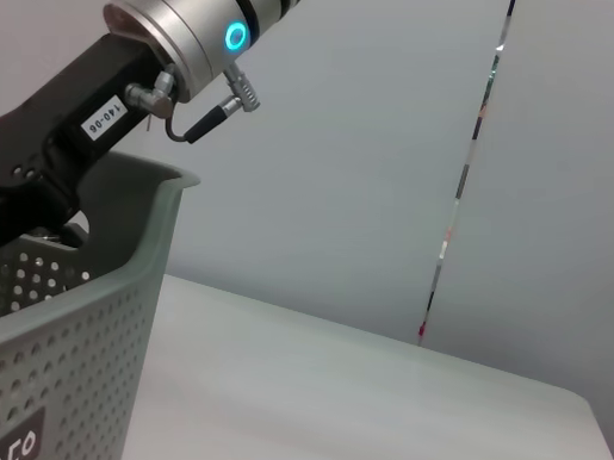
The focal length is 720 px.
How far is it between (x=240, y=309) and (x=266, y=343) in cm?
10.2

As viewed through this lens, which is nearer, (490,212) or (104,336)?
(104,336)

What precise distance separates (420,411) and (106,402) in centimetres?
37.8

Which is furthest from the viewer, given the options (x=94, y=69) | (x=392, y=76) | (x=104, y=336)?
(x=392, y=76)

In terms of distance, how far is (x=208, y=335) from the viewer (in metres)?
0.72

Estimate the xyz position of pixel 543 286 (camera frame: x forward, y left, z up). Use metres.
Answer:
(0.855, -0.278, -0.067)

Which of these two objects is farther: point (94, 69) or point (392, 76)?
point (392, 76)

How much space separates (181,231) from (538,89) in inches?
18.30

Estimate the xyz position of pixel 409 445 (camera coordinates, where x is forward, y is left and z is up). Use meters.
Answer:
(0.579, -0.082, -0.173)

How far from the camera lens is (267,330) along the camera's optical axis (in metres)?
0.77

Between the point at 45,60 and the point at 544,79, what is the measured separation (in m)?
0.59

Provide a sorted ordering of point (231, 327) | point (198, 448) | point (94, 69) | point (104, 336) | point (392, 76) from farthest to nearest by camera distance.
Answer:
point (392, 76) → point (231, 327) → point (198, 448) → point (94, 69) → point (104, 336)

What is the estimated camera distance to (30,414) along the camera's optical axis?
0.26 metres

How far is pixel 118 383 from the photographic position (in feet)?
1.16

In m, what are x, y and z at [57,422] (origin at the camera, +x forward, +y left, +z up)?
(0.286, 0.097, -0.075)

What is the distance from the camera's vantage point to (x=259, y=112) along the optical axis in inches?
35.33

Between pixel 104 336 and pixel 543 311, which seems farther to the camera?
pixel 543 311

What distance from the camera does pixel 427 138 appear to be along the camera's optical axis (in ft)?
2.86

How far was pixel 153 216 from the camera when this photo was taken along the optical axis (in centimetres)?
33.8

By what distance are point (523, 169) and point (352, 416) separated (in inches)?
15.47

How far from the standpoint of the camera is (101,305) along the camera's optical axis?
29.6 centimetres

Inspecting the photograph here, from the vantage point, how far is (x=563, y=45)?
821 mm

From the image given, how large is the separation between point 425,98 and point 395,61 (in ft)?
0.18
